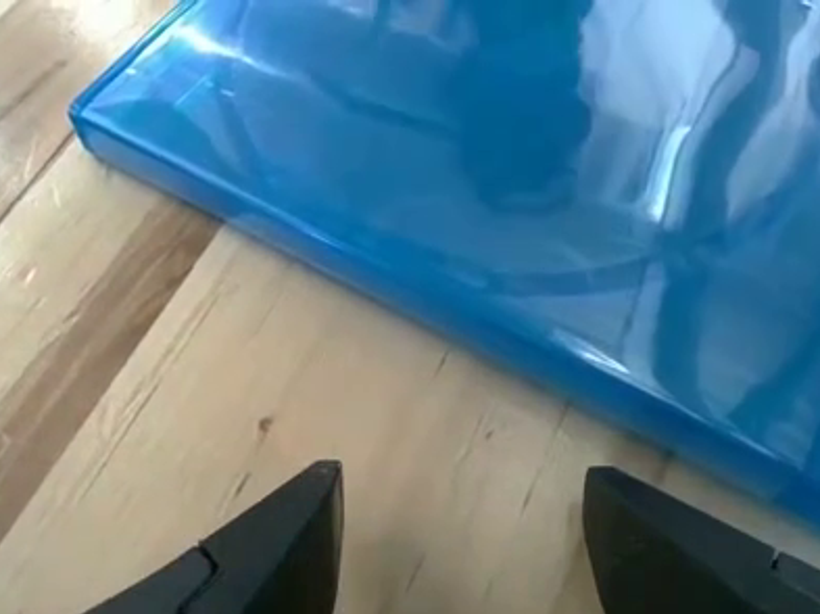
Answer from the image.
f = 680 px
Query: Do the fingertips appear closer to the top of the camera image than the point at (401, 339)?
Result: no
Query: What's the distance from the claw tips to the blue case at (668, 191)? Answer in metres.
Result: 0.07
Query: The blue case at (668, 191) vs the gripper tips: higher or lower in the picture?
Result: higher
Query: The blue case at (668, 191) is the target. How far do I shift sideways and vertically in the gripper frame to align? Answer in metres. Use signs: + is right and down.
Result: (0.04, -0.05)
